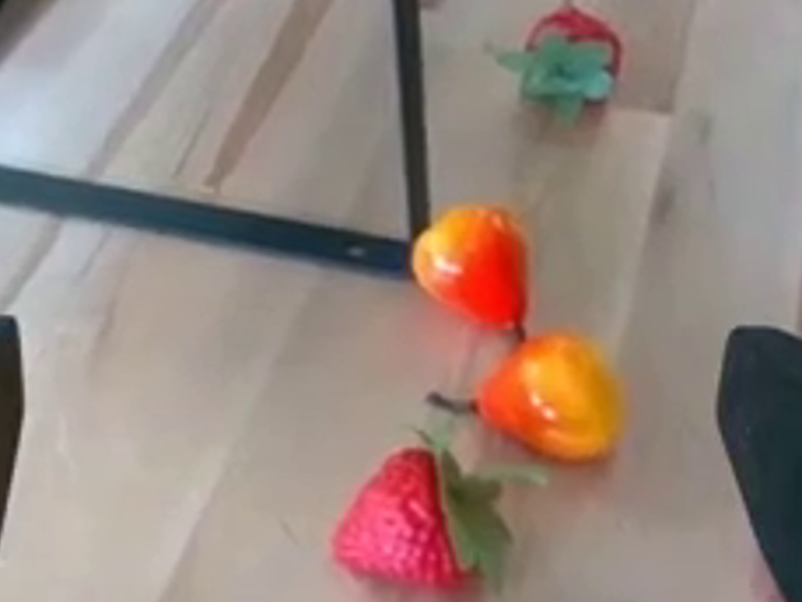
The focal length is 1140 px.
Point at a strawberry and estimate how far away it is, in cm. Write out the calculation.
Location: (425, 537)
Endpoints: (360, 496), (507, 529)
Span in the image = √((507 − 360)² + (529 − 496)²) = 151 px
Physical span ≈ 3.5 cm
Distance = focal length × physical span ÷ span in the image = 1140 × 3.5 ÷ 151 = 26.4 cm
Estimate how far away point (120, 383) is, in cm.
32.4
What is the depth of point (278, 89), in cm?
41.4
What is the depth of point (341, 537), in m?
0.268
